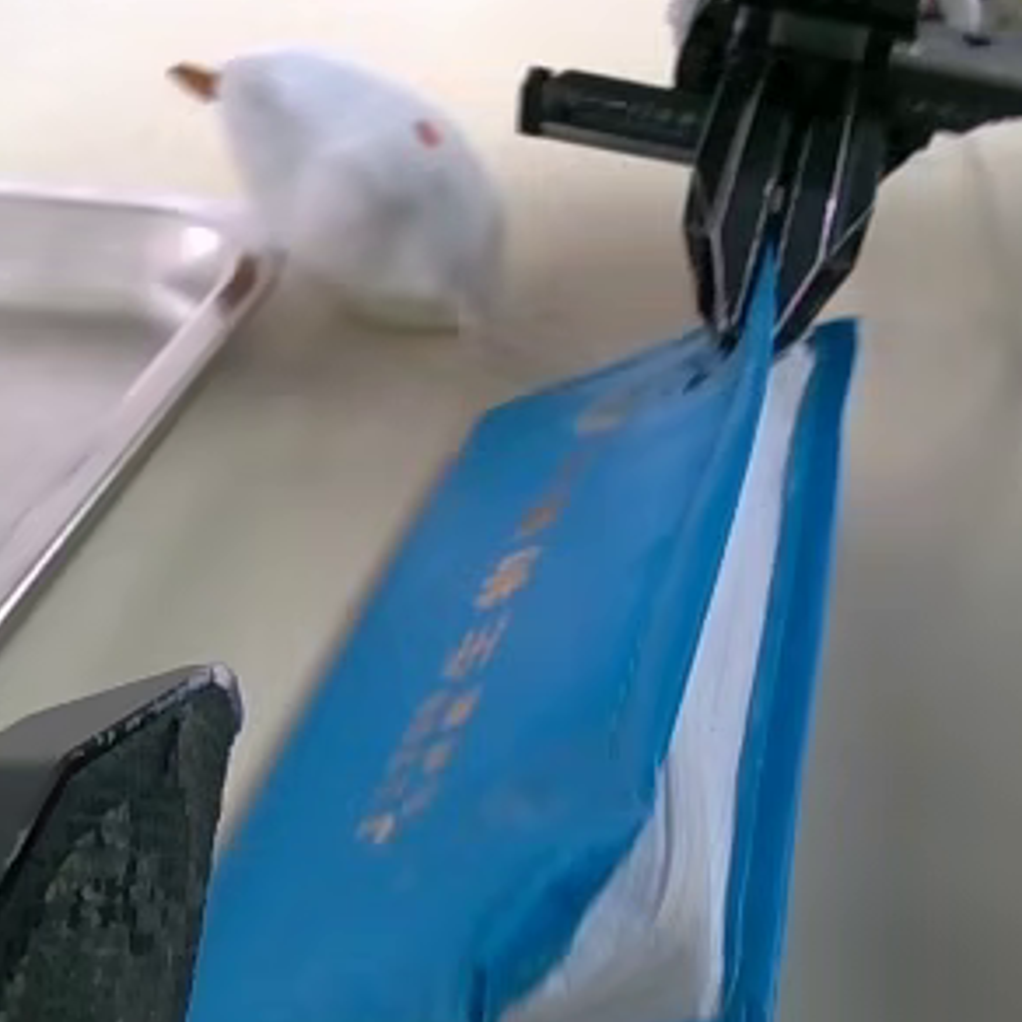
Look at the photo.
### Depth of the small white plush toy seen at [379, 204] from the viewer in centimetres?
31.3 centimetres

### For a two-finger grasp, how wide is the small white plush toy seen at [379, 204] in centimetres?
5.0 centimetres

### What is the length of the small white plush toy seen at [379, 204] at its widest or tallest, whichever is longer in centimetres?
7.2 centimetres

